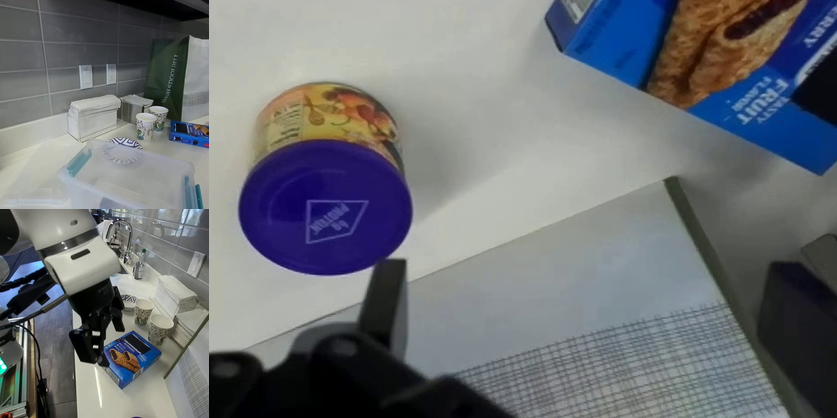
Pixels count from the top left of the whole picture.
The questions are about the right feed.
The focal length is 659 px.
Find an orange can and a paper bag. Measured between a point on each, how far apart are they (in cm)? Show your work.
Orange can: at (327, 160), depth ≈ 31.7 cm
Paper bag: at (561, 293), depth ≈ 40.1 cm
Gap across the image ≈ 14.6 cm
Depth gap = 40.1 − 31.7 = 8.4 cm
Distance = √(gap across the image² + depth gap²) = √(14.6² + 8.4²) = 16.8 cm
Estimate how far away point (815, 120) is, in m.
0.359
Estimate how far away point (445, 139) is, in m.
0.393
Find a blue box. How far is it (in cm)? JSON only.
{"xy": [776, 24], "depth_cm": 31.5}
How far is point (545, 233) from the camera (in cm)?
44.6
